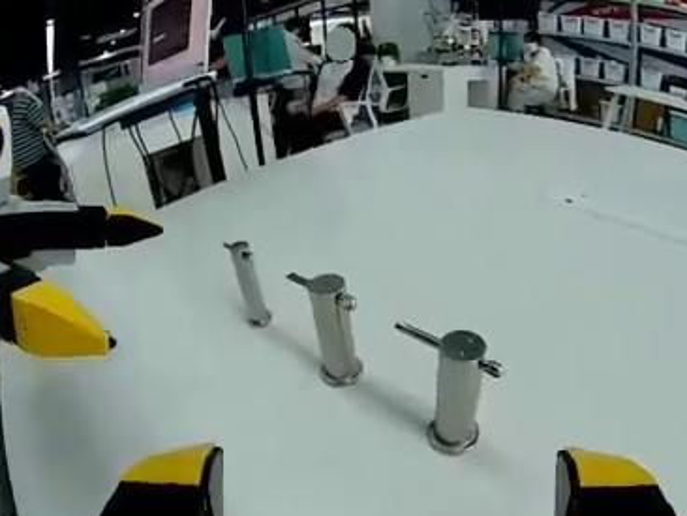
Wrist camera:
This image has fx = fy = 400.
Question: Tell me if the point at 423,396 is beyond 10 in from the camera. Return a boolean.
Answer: False

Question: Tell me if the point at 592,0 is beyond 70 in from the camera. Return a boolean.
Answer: True

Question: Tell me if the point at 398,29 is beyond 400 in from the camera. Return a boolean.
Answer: False

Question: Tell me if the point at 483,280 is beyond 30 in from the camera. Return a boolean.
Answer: False

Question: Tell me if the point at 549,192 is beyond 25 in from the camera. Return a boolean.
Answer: False

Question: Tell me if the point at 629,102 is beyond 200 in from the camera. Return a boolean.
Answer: False

